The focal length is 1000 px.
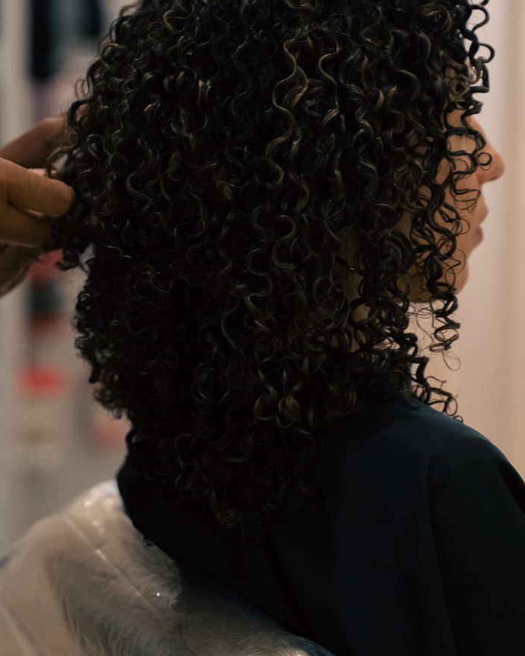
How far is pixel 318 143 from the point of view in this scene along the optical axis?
3.01 ft

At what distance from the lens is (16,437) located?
138 inches

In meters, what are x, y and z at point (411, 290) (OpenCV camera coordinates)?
(0.16, -0.04, 1.09)

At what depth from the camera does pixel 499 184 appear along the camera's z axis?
6.23 ft

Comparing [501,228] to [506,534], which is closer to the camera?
[506,534]

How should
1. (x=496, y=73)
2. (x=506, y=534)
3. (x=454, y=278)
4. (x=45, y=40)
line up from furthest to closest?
(x=45, y=40) → (x=496, y=73) → (x=454, y=278) → (x=506, y=534)

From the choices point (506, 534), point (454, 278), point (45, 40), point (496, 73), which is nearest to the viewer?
point (506, 534)

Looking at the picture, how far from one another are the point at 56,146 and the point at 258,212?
363 mm

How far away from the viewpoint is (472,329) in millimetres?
1953

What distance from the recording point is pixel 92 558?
1178 mm

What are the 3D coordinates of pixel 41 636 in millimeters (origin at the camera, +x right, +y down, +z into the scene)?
(-265, 369, 1215)

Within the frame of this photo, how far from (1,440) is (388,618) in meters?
2.58

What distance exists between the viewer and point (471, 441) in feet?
3.05

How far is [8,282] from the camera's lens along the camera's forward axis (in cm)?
141

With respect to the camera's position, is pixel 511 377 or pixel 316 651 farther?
pixel 511 377

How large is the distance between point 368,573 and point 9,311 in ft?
8.07

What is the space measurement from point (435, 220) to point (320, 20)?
0.24 meters

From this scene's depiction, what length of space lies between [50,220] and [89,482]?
2963 millimetres

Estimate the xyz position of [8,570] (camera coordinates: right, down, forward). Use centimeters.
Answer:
(-32, 31, 129)

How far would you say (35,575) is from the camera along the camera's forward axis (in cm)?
123

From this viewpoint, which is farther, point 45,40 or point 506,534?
point 45,40

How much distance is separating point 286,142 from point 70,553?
0.58 m

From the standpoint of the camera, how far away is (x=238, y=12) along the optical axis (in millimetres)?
943
